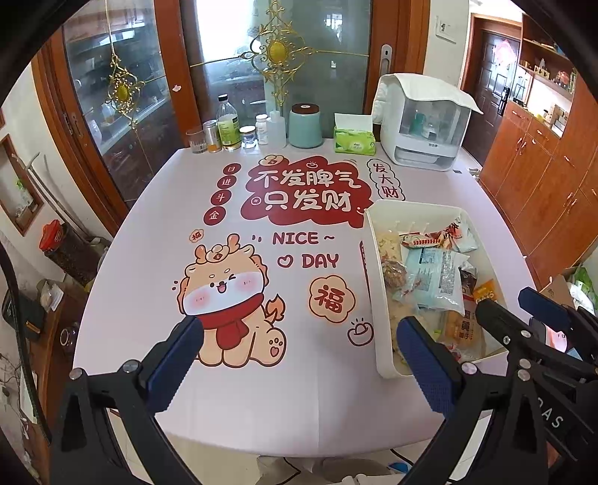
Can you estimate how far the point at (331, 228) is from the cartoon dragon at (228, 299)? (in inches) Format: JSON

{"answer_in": 9.9}

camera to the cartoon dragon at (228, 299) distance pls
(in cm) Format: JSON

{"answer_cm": 38.9}

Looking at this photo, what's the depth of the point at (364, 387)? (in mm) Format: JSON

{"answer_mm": 294}

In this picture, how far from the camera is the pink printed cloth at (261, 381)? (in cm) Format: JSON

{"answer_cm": 30.6}

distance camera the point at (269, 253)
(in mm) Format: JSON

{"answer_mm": 445}

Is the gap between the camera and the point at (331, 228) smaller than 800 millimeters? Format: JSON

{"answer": true}

